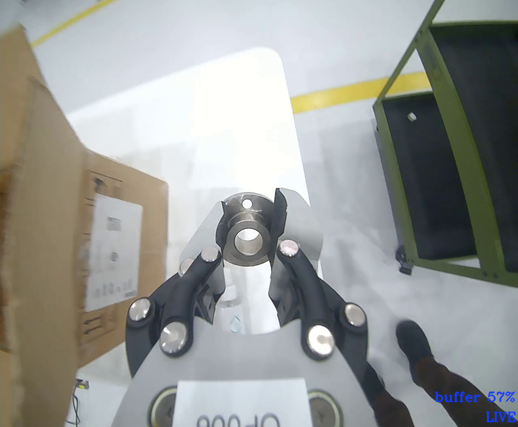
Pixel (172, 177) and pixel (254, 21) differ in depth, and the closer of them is pixel (172, 177).
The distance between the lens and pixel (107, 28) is 1.42m.
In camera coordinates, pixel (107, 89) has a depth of 1.30m.
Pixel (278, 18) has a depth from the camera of 1.11m.
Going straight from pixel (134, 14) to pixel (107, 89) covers 0.70m.
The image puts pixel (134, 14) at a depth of 1.40m.
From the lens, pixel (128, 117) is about 0.39m away.
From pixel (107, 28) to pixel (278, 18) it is 1.38m.
